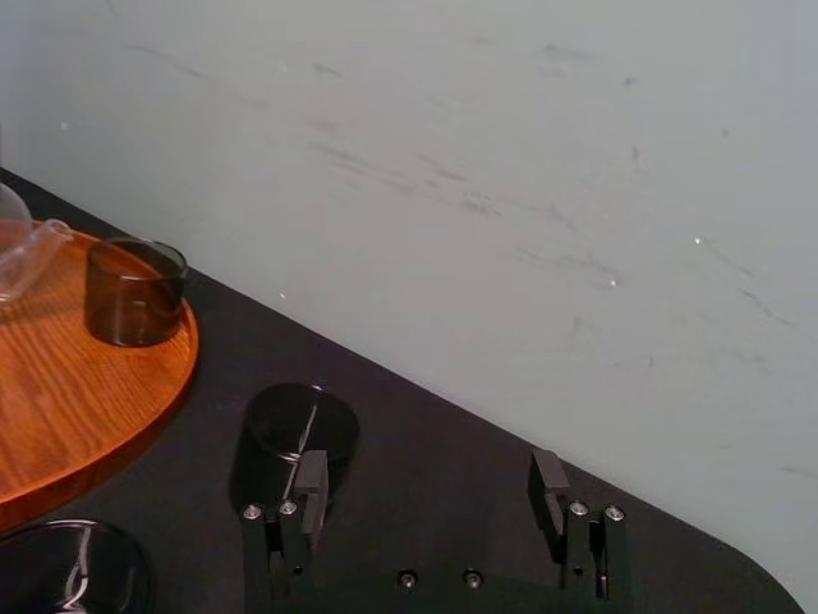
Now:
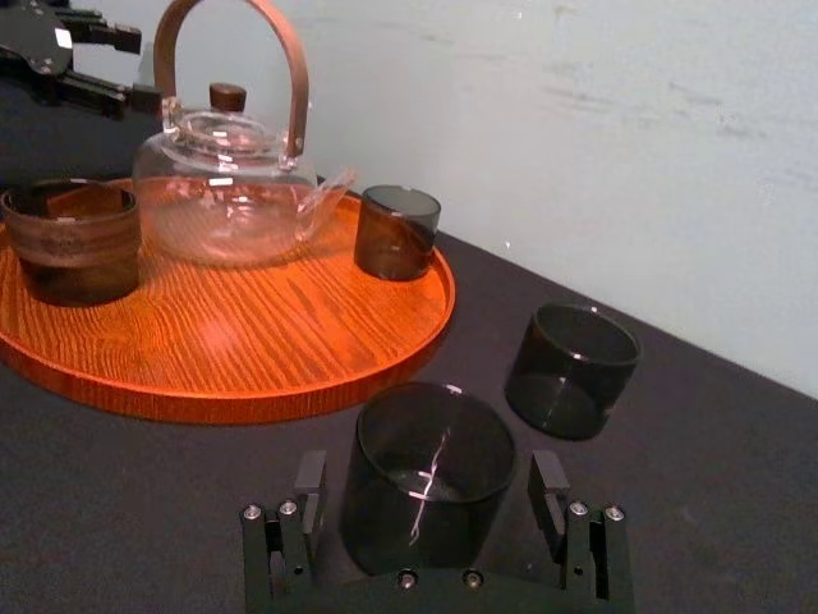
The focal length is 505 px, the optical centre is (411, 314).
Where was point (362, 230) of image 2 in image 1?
[89, 290]
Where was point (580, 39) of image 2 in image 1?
[341, 99]
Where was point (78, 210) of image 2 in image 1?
out of view
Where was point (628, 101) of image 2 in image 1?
[386, 167]
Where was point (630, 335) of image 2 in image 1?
[356, 419]
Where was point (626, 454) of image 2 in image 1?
[349, 543]
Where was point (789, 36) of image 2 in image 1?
[512, 129]
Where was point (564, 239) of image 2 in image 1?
[335, 295]
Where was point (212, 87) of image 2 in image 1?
out of view
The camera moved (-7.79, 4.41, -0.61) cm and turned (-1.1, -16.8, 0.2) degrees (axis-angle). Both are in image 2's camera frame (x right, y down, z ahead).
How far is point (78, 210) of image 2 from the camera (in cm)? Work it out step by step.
In image 1: out of view, so can't triangulate
Depth: about 33.7 cm
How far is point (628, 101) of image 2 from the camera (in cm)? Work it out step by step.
In image 1: (386, 167)
Lens distortion: small
With the camera's turn undone = (386, 167) rotated by (1.1, 16.8, -0.2) degrees = (536, 152)
Disparity in x = 536 - 628 = -92 px
Pixels from centre = 536 - 411 = 125 px
Depth = (focal length * move right - pixels from centre * move ahead) / disparity = (505 * (-7.79) - 125 * (-0.61)) / (-92) = (-3933.95 - (-76.25)) / (-92) = -3857.7 / (-92) = 41.9 cm
